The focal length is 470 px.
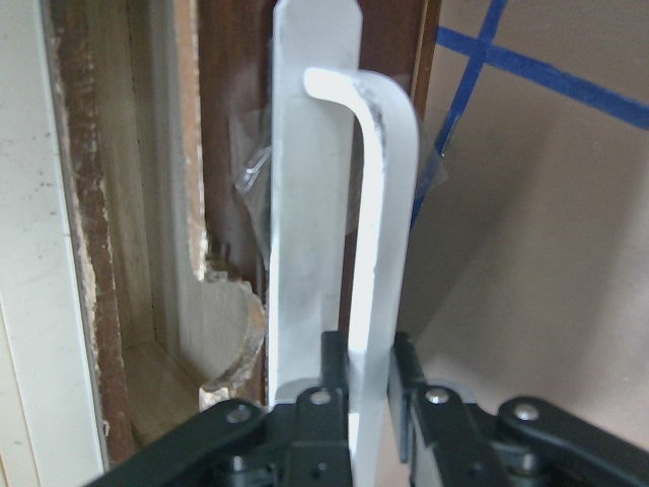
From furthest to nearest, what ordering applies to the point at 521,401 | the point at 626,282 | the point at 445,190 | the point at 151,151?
the point at 151,151 > the point at 445,190 > the point at 626,282 > the point at 521,401

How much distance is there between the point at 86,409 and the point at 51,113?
0.433 feet

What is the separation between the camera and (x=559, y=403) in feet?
0.902

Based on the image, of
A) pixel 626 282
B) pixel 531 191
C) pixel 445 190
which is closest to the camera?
pixel 626 282

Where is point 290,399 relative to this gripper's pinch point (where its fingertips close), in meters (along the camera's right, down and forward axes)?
(-0.026, 0.014, 0.001)

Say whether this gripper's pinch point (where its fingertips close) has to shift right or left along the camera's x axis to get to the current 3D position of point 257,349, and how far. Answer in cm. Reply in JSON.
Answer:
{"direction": "left", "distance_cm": 3.5}

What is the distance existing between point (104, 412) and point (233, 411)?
147 mm

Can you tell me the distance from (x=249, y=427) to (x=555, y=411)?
0.219 ft

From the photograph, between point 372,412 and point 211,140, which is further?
point 372,412

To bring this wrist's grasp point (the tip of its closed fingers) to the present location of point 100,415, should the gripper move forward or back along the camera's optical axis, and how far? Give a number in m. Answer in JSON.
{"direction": "forward", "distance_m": 0.058}

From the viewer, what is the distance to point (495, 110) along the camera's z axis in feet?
0.870

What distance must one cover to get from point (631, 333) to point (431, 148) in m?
0.151

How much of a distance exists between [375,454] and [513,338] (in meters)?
0.166

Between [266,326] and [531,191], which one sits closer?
[266,326]

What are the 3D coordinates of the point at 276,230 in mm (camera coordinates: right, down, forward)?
(-16, -3, 133)

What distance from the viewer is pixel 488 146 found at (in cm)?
27.3

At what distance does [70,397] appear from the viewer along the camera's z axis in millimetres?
210

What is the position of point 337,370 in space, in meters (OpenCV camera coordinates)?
(0.001, 0.034, 0.126)

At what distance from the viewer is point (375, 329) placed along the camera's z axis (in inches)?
5.09

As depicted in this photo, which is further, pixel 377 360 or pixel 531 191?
pixel 531 191

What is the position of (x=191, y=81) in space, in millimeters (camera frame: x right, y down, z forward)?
(-32, -37, 109)

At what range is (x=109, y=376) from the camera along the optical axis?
213mm

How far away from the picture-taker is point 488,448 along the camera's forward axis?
0.274ft

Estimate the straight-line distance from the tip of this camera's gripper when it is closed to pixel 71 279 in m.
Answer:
0.125

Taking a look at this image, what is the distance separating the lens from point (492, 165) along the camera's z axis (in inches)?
10.77

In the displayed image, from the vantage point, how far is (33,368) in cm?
19.6

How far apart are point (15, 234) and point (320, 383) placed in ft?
0.440
